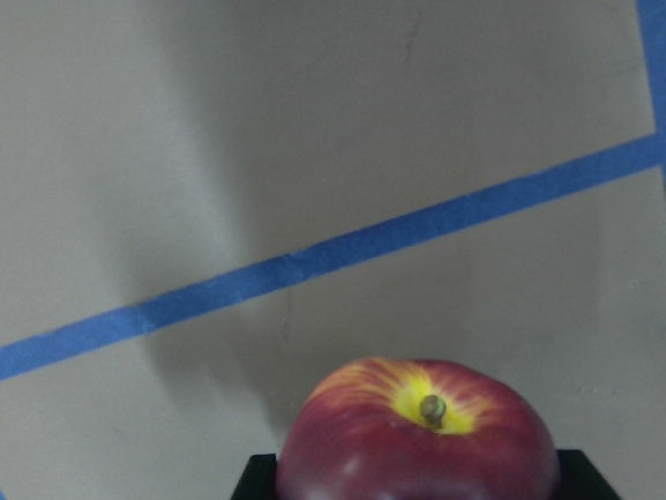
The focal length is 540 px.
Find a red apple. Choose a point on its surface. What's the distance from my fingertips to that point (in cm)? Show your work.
Where the fingertips would meet: pixel (414, 471), depth: about 16.0 cm
Red apple: pixel (409, 456), depth: about 11.7 cm
Ahead = object depth - fingertip depth = 11.7 - 16.0 = -4.3 cm
Right of the fingertips: about -0.4 cm
Down from the fingertips: about -1.9 cm
Straight-line distance = sqrt(ahead^2 + right^2 + down^2) = sqrt((-4.3)^2 + (-0.4)^2 + (-1.9)^2) = 4.7 cm
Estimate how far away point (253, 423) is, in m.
0.17
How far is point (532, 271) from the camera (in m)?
0.17
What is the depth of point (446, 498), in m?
0.11
